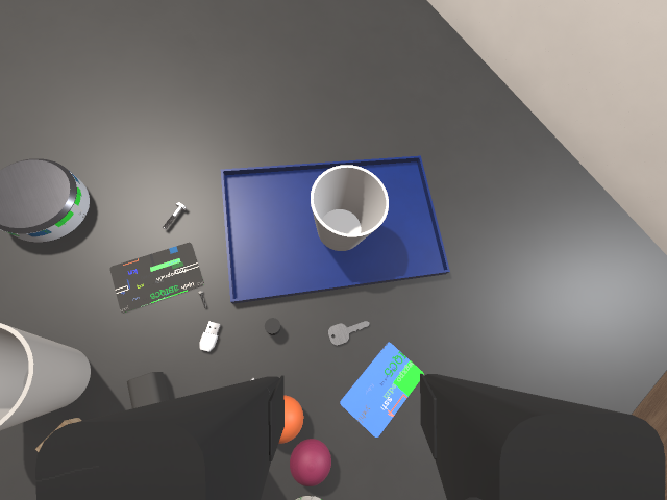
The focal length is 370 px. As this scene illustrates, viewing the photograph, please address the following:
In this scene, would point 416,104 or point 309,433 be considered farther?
point 416,104

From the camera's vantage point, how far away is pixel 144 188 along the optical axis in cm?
44.2

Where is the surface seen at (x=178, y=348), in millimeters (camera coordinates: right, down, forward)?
(-160, 103, 391)

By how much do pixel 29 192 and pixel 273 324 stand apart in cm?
28.2

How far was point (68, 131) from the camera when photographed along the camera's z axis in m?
0.455

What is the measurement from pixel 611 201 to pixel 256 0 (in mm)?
600

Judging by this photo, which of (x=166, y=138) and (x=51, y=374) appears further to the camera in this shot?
(x=166, y=138)

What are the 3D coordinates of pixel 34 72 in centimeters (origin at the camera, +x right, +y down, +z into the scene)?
(-36.7, -21.9, 47.5)

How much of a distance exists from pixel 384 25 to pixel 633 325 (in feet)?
1.823

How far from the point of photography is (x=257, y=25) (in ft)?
1.761

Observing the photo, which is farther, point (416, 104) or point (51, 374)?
point (416, 104)

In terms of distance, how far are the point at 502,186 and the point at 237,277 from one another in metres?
0.372

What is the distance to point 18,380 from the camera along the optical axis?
14.18 inches

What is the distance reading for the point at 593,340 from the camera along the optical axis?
0.439m

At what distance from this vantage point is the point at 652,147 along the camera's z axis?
0.432 meters

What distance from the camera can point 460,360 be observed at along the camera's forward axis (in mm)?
415

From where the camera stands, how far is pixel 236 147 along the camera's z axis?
47.1 cm
